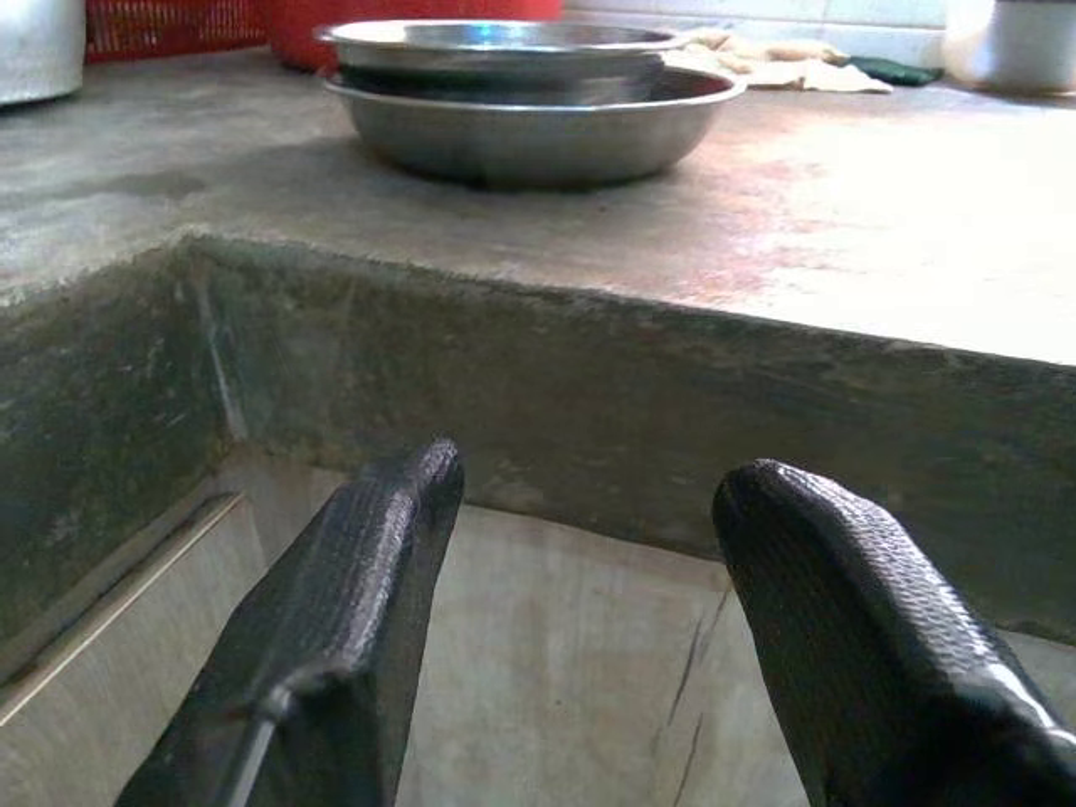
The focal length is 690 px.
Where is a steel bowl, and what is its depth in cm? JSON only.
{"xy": [483, 143], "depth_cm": 22.0}
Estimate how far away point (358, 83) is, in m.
0.237
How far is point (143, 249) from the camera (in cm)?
18.4
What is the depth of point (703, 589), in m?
0.228
